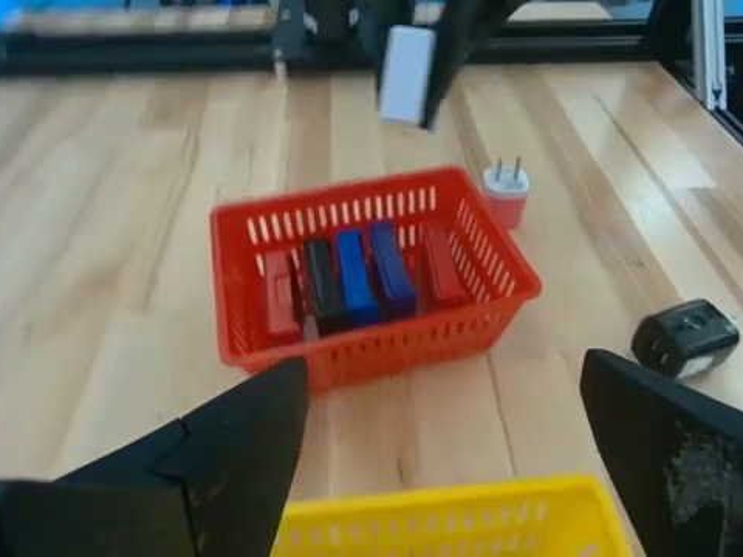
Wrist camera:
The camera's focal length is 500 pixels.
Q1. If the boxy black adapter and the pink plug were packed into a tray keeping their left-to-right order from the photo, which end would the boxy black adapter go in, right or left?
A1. right

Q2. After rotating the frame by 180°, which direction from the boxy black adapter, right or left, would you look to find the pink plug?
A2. right

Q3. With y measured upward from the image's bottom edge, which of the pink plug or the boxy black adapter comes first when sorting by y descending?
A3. the pink plug

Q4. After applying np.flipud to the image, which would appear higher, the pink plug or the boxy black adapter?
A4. the boxy black adapter

